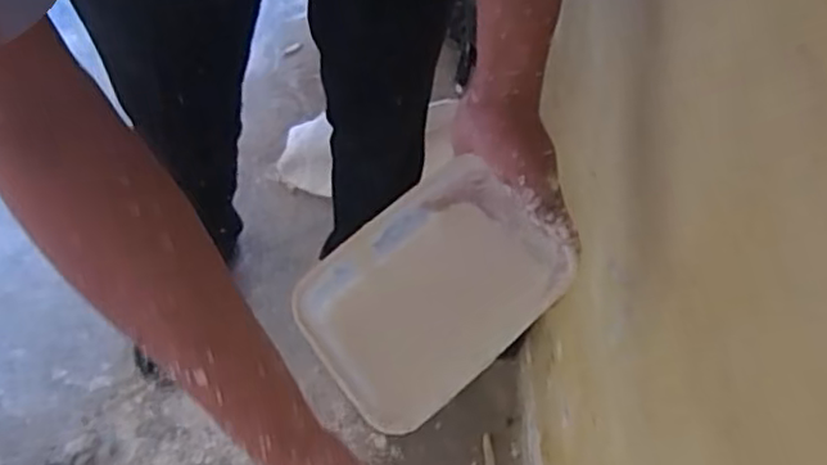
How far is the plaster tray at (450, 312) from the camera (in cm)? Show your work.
Opposite edges: (332, 376), (534, 202)
True size ≈ 17.8 cm
Size in pixels = sqrt((534 - 332)^2 + (376 - 202)^2) = 267 px
Focal length ≈ 720 px
Depth = focal length * true size / size in pixels = 720 * 17.8 / 267 = 48.0 cm
